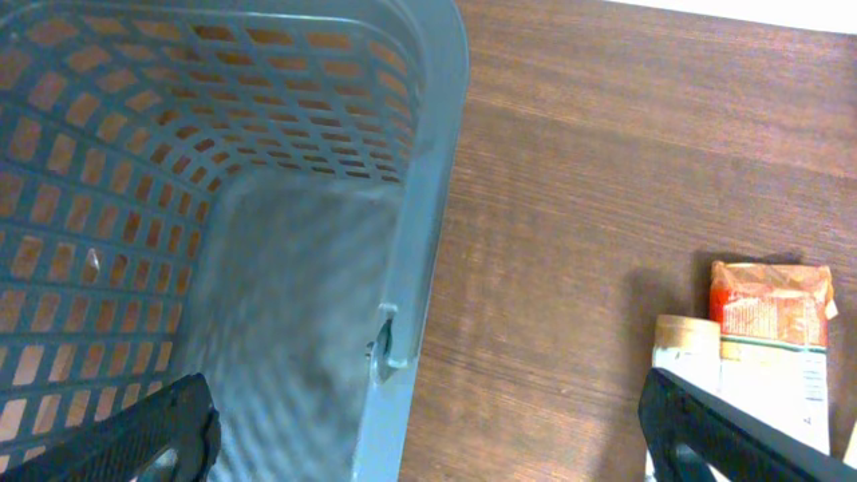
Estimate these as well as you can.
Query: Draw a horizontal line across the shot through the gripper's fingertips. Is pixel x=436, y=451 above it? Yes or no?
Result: No.
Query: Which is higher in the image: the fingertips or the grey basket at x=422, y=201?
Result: The grey basket at x=422, y=201.
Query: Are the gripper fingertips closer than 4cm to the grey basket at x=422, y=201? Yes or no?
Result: No.
